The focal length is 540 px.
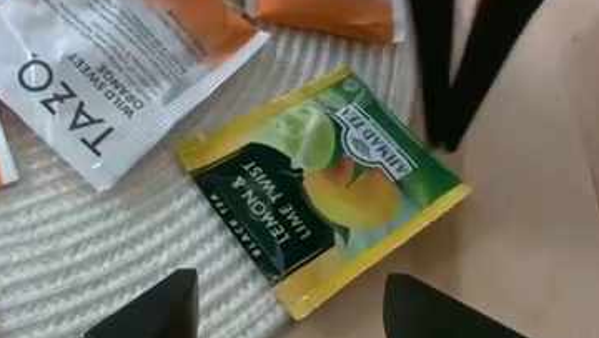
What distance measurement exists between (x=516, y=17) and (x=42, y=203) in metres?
0.140

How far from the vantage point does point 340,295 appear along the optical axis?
162 millimetres

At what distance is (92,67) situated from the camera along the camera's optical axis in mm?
160

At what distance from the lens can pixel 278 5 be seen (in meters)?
0.207

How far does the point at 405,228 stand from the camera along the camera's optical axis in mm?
173

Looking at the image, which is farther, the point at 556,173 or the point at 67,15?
the point at 556,173

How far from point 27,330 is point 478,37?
0.144 metres

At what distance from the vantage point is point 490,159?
207 mm

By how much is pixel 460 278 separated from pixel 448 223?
0.019m

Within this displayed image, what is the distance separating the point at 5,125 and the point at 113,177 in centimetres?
3.6

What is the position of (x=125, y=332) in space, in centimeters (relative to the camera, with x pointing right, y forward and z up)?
(-2.4, 7.2, -2.3)

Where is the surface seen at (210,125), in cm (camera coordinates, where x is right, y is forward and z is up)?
(-2.9, 17.5, 1.4)

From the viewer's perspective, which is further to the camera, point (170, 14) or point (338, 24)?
point (338, 24)

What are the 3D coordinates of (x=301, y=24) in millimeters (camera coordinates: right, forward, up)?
(0, 209, 55)

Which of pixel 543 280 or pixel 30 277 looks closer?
pixel 30 277

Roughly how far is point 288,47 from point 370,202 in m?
0.068

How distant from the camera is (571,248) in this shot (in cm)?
19.6

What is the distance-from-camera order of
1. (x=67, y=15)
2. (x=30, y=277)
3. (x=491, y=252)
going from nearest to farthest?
(x=30, y=277)
(x=67, y=15)
(x=491, y=252)

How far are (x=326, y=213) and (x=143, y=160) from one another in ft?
0.194

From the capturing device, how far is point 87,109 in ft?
0.511

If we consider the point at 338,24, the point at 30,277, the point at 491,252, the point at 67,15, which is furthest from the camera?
the point at 338,24

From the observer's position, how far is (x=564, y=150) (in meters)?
0.220

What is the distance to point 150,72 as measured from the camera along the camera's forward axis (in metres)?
0.169
